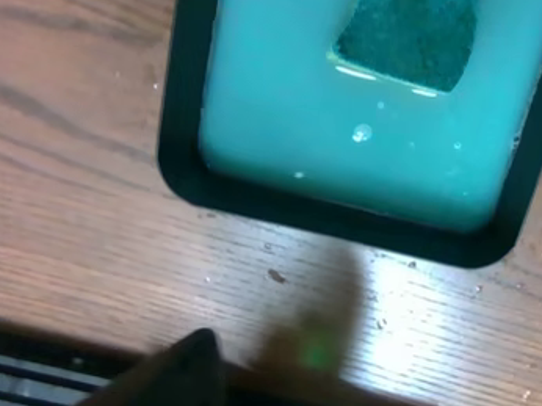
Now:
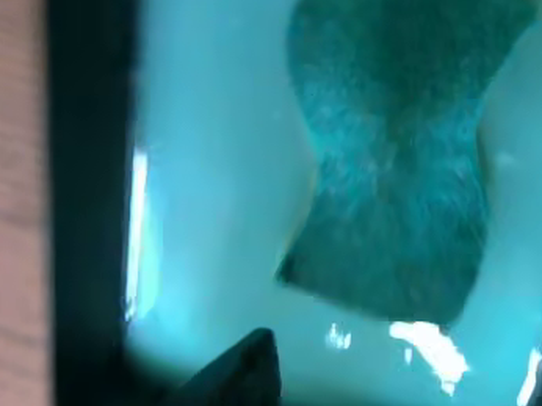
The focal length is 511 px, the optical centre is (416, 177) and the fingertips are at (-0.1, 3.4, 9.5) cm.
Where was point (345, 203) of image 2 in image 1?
out of view
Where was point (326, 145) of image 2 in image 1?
out of view
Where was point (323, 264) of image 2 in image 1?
[366, 39]
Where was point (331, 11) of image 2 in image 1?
out of view
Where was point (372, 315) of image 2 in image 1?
[398, 79]
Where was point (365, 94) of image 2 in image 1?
out of view
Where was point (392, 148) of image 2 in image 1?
out of view
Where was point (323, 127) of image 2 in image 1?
out of view
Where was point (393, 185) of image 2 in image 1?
out of view
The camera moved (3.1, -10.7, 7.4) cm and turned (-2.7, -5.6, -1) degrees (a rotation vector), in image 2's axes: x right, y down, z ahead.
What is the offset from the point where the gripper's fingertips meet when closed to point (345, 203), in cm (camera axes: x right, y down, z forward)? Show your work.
Same point in image 1: out of view, so can't triangulate
Estimated depth: about 16.2 cm
Right of the camera = (x - centre x) * depth / focal length = (345 - 416) * 16.2 / 511 = -2.3 cm
Down from the camera = (y - centre y) * depth / focal length = (203 - 177) * 16.2 / 511 = 0.8 cm
Offset = (right, down, depth) - fingertips = (-2.3, 0.8, 16.2) - (-0.1, 3.4, 9.5) = (-2.2, -2.6, 6.7) cm
Between the fingers? no
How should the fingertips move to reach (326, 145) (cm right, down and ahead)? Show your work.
Same point in image 1: out of view, so can't triangulate
Estimated depth: about 15.8 cm
Right of the camera = (x - centre x) * depth / focal length = (326 - 416) * 15.8 / 511 = -2.8 cm
Down from the camera = (y - centre y) * depth / focal length = (145 - 177) * 15.8 / 511 = -1.0 cm
Offset = (right, down, depth) - fingertips = (-2.8, -1.0, 15.8) - (-0.1, 3.4, 9.5) = (-2.7, -4.4, 6.3) cm
Between the fingers? no
